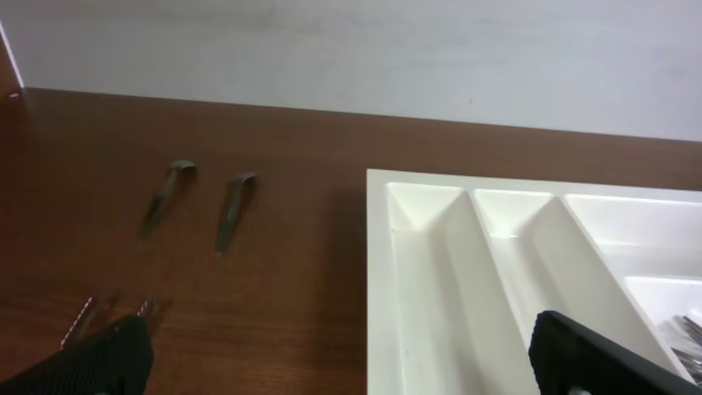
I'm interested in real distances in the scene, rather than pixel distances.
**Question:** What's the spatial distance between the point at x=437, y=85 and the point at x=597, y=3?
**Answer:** 8.8 in

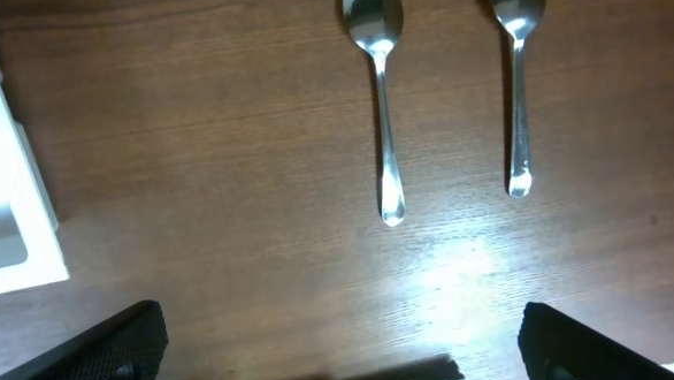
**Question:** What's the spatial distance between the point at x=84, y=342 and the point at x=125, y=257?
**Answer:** 9.5 in

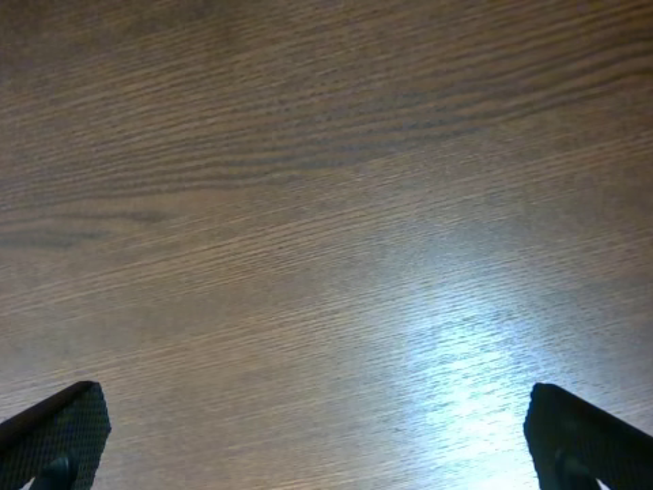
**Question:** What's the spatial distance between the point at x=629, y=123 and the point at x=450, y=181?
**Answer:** 3.7 in

